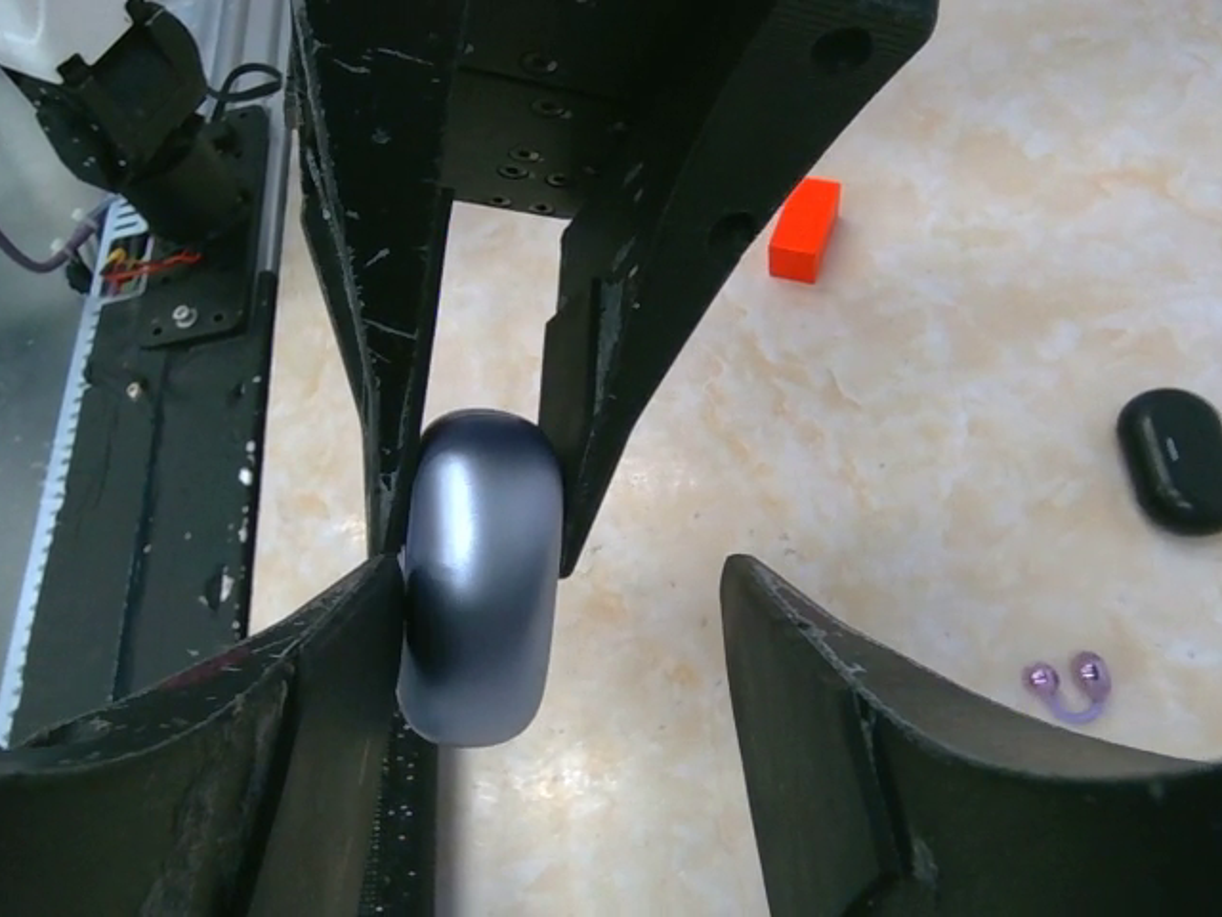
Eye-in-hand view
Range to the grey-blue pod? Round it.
14 centimetres
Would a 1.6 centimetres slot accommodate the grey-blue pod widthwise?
no
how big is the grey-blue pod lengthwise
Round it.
6 centimetres
